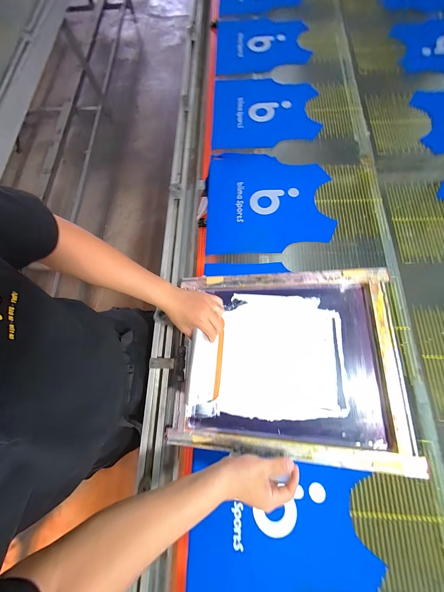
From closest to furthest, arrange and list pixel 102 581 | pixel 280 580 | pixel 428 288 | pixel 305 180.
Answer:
pixel 102 581
pixel 280 580
pixel 428 288
pixel 305 180

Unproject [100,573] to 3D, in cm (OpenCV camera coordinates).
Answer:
(-14.3, 32.8, 24.8)

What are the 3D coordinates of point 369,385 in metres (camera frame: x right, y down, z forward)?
(0.309, 0.187, 0.441)

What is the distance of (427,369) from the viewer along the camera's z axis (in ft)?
1.695

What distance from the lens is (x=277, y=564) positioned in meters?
0.413

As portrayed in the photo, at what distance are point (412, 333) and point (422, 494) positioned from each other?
34.4cm

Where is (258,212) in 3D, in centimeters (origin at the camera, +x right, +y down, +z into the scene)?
(11.6, -26.5, 66.7)

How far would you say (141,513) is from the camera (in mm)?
300

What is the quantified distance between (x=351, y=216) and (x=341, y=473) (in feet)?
2.207

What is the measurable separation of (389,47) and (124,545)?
62.20 inches

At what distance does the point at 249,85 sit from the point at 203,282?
0.886 metres

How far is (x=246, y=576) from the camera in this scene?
1.355 feet

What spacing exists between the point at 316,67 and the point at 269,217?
0.851 meters

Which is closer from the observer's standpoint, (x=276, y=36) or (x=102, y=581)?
(x=102, y=581)

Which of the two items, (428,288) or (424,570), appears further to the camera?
(428,288)

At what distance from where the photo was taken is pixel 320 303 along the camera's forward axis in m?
0.511

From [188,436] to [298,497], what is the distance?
265 millimetres

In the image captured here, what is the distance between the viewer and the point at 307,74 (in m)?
0.950

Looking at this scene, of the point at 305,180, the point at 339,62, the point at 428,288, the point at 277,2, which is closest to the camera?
the point at 428,288

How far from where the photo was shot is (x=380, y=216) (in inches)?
25.46

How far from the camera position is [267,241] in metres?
0.636

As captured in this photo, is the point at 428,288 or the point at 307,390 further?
the point at 428,288

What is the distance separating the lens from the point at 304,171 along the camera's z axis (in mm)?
704
